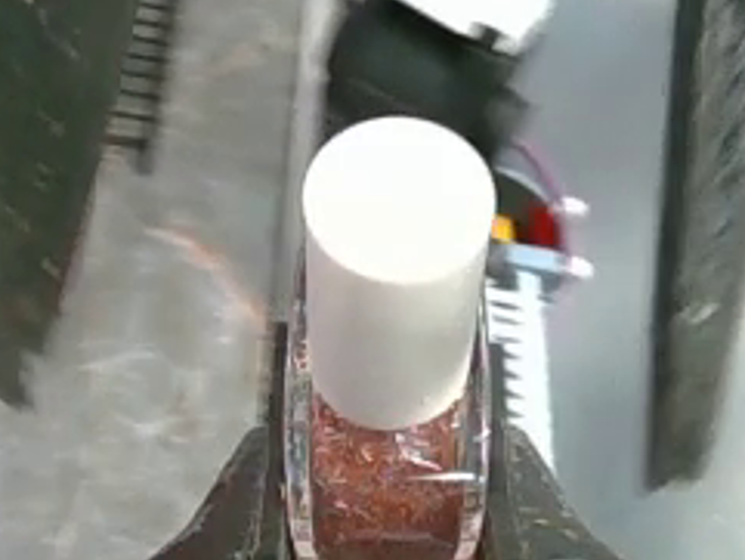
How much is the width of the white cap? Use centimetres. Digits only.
1.4
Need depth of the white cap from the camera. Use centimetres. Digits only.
9.8
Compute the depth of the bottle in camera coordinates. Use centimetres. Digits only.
10.3
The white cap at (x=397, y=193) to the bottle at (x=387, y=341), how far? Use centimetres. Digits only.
1.3
